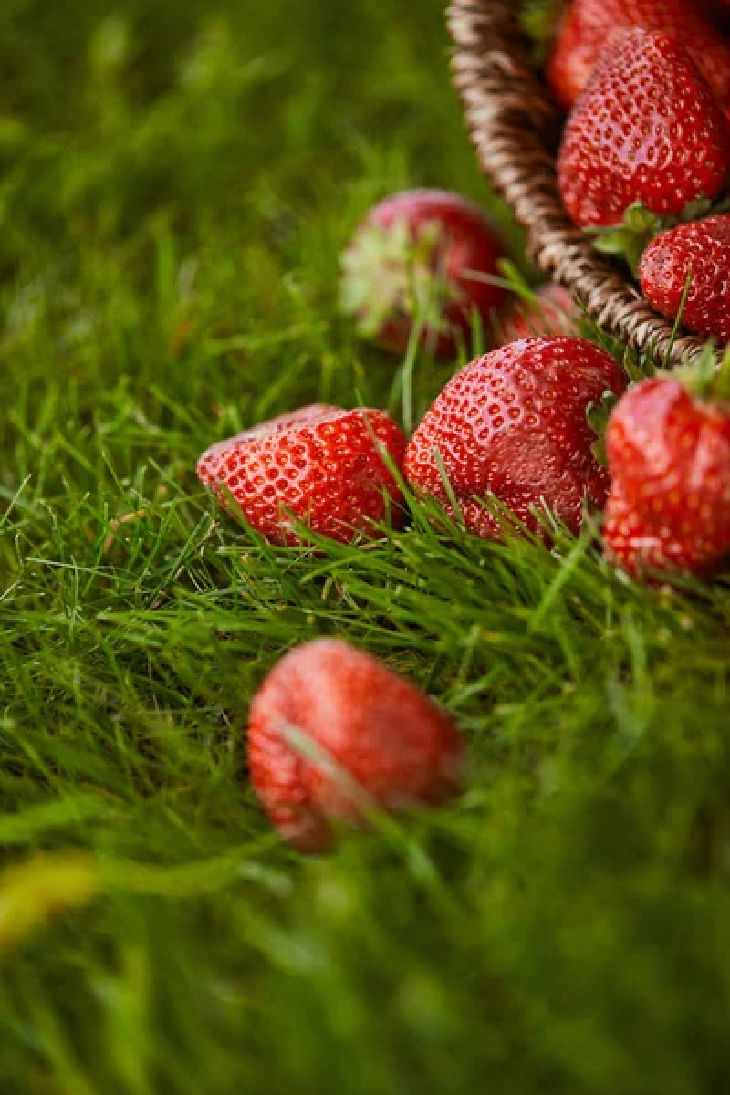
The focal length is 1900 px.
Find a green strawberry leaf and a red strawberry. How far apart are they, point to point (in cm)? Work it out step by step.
Green strawberry leaf: pixel (648, 229), depth ≈ 38.1 cm
Red strawberry: pixel (517, 433), depth ≈ 34.9 cm
Offset across the image ≈ 5.2 cm
Depth offset = 38.1 − 34.9 = 3.2 cm
Distance = √(offset across the image² + depth offset²) = √(5.2² + 3.2²) = 6.1 cm
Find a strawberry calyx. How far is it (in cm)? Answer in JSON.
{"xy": [398, 278], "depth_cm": 44.3}
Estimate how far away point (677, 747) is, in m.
0.301
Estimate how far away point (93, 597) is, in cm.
38.3
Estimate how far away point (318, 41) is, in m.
0.573
